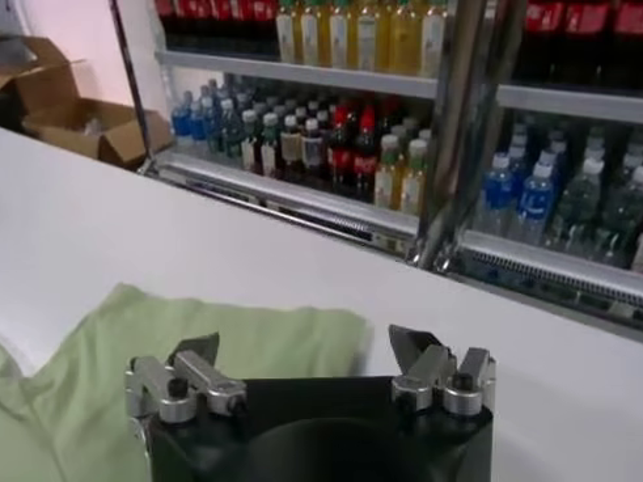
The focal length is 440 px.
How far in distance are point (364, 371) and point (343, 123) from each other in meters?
0.924

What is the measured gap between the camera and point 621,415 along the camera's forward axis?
0.220 m

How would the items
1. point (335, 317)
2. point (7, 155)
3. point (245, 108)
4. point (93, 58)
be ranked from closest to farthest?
point (335, 317)
point (7, 155)
point (245, 108)
point (93, 58)

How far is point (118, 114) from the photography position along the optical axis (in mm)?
2424

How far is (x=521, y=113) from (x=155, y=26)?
3.439ft

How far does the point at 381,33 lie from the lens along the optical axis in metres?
0.949

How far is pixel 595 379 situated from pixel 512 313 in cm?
5.5

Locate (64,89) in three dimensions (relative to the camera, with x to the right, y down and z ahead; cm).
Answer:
(-151.5, -89.1, 246.4)

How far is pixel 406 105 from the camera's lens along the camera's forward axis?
1171 mm

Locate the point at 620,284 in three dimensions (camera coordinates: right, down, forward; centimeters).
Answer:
(58.7, 8.7, 88.6)

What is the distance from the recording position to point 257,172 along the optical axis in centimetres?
130.8

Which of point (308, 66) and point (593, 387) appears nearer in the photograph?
point (593, 387)

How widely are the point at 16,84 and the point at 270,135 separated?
6.250ft

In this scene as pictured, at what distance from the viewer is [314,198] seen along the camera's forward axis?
3.923 ft

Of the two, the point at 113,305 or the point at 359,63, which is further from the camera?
the point at 359,63

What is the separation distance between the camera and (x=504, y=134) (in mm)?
1043

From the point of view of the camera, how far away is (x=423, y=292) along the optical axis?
29.5cm

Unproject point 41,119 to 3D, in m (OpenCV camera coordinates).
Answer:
(-1.598, -0.690, 2.371)

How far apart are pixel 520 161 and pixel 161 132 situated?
108.4 centimetres

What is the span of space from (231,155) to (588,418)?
1250 millimetres

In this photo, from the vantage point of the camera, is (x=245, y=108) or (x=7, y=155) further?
(x=245, y=108)

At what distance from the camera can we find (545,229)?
3.190 ft

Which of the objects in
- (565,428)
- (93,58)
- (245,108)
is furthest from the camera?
(93,58)
